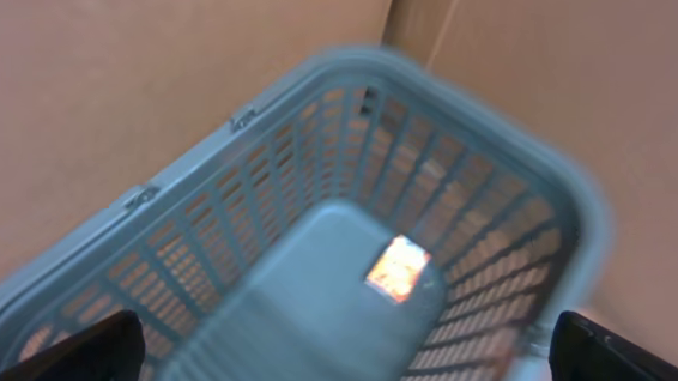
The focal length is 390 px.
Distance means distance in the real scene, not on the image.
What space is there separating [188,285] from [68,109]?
197 mm

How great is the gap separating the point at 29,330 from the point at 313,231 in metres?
0.346

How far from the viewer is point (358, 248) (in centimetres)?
55.3

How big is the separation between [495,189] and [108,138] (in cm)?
38.0

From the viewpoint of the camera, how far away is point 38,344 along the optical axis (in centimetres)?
27.5

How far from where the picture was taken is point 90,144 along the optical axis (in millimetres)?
361

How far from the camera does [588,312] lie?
0.577m

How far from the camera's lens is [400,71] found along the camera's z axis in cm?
37.3

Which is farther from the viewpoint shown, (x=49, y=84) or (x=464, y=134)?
(x=464, y=134)

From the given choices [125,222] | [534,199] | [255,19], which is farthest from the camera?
[255,19]

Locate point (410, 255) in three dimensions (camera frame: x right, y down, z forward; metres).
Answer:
(0.100, 0.092, 0.548)

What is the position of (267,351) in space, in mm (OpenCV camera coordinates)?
(-87, 197, 471)

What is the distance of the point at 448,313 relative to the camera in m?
0.479

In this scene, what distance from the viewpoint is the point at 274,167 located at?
0.401 meters

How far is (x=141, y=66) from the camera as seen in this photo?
34.9 centimetres

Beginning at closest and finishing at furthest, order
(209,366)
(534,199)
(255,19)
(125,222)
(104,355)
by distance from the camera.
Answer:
(104,355), (125,222), (534,199), (255,19), (209,366)

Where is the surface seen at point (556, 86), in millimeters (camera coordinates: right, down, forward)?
(255, -121, 453)

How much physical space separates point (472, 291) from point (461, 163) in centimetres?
15.8

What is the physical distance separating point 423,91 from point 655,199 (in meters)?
0.300

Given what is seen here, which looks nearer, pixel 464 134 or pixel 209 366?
pixel 464 134

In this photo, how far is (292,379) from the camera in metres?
0.457

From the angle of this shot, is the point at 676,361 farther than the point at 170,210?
Yes

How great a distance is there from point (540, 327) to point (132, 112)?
39.1 cm
